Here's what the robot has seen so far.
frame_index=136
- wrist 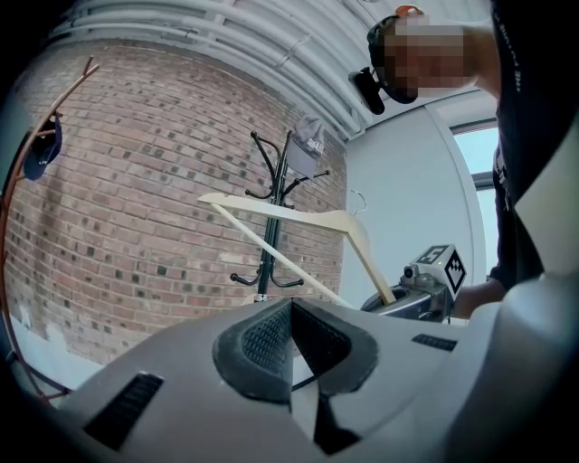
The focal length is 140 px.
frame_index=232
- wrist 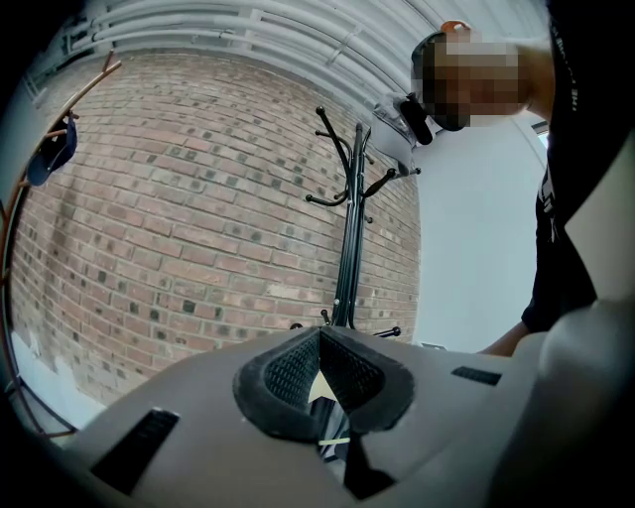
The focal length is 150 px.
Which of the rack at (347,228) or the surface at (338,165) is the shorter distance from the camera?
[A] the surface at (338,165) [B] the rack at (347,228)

[B]

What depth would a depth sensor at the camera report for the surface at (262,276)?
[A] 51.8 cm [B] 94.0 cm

[A]

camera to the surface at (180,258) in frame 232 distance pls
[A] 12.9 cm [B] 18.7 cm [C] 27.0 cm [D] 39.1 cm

[D]

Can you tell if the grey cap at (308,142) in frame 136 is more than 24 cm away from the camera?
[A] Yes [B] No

[A]

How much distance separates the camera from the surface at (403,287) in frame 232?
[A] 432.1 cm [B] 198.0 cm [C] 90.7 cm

[C]

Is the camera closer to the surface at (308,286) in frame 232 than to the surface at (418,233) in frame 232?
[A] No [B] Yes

[B]

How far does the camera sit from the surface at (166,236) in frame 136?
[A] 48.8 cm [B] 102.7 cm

[A]

